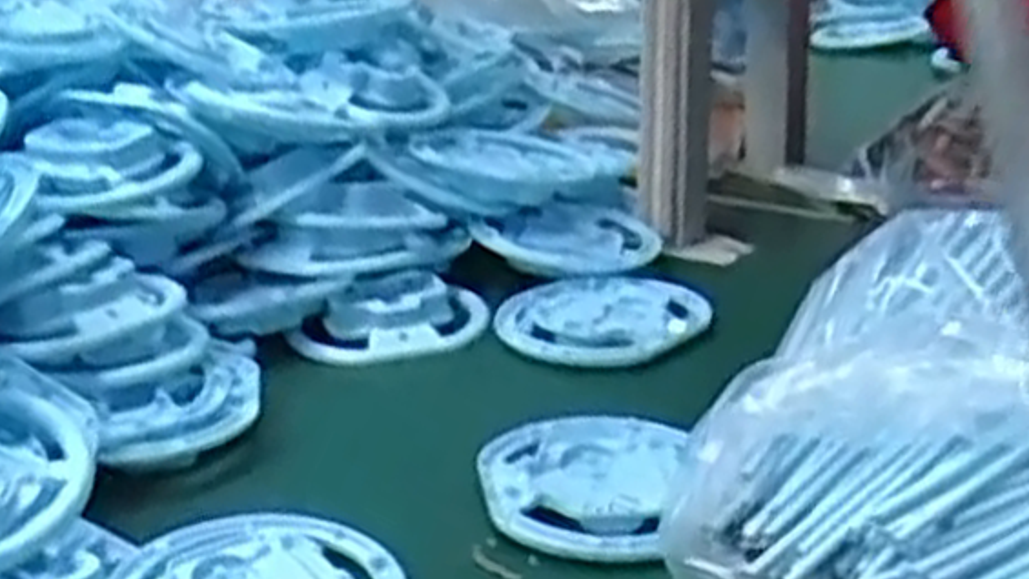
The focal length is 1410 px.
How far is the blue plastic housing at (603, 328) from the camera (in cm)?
70.5
